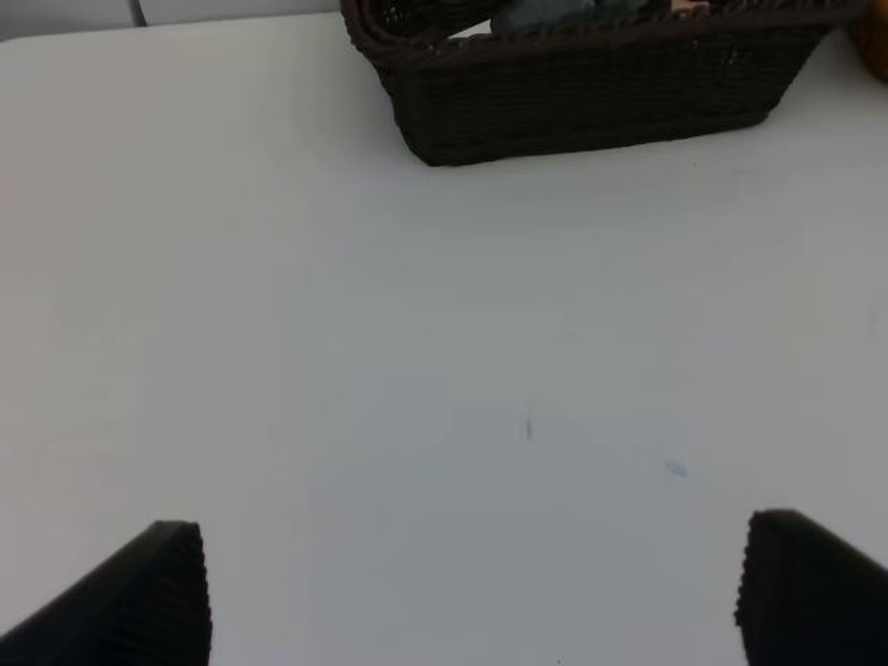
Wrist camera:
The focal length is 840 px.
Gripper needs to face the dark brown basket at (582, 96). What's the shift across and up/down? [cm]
Right 6.9 cm / up 1.7 cm.
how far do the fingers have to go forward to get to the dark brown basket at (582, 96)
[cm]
36.8 cm.
